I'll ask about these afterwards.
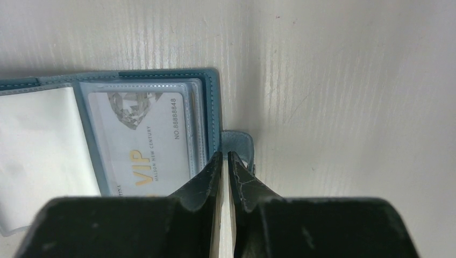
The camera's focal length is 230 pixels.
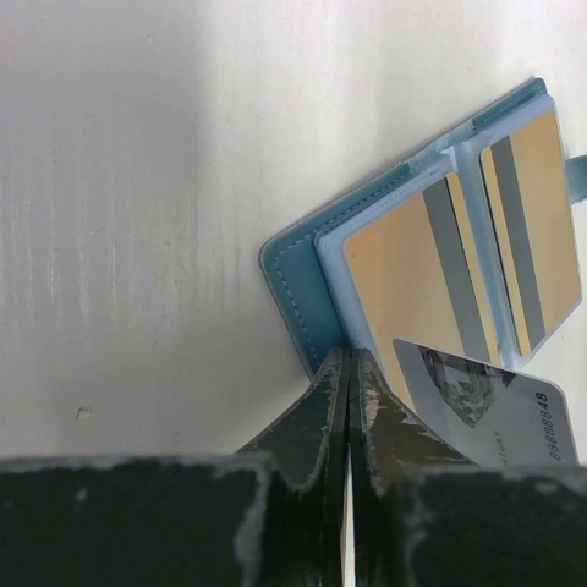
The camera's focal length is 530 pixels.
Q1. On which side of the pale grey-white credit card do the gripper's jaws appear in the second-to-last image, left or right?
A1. Right.

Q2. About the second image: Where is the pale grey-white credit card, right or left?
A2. Right.

